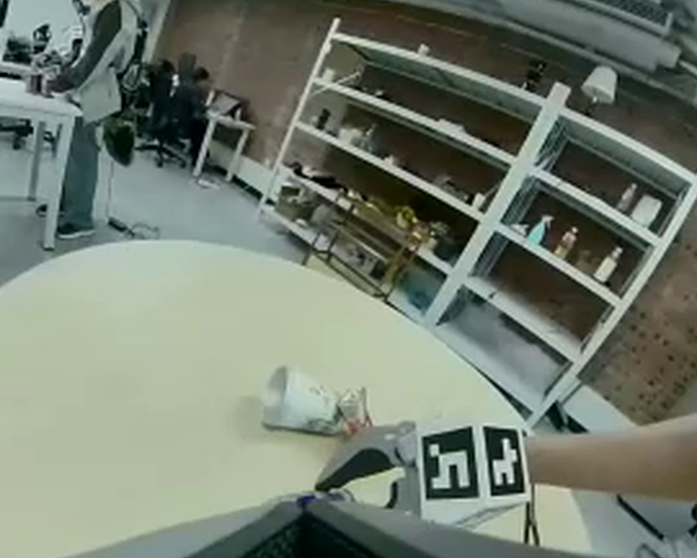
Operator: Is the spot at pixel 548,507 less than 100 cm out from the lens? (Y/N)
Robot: Y
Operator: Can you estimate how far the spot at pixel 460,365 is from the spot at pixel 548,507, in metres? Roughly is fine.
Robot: Approximately 0.38 m.
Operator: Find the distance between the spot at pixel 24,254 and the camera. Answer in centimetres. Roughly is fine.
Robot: Roughly 160 cm from the viewpoint.
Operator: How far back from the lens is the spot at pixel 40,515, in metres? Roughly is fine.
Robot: The camera is 0.22 m from the spot at pixel 40,515.
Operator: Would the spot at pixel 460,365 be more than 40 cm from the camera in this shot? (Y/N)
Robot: Y
